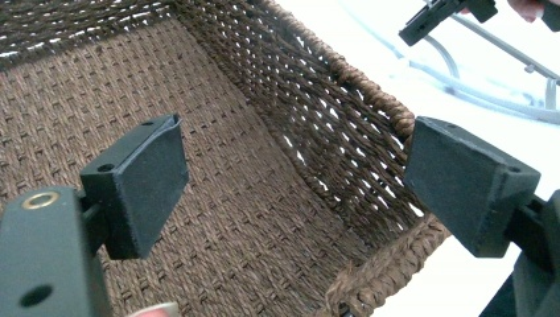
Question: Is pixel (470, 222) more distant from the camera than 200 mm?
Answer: No.

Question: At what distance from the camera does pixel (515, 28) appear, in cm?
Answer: Seen from the camera, pixel (515, 28) lies at a depth of 44.1 cm.

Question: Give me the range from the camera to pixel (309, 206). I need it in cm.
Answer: Pixel (309, 206) lies at roughly 23.7 cm from the camera.

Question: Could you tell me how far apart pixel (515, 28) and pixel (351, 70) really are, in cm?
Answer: In the real scene, pixel (515, 28) and pixel (351, 70) are separated by 45.6 cm, point to point.

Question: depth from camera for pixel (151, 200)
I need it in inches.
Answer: Pixel (151, 200) lies at roughly 3.1 in from the camera.

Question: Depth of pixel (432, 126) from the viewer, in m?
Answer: The distance between the lens and pixel (432, 126) is 0.090 m.

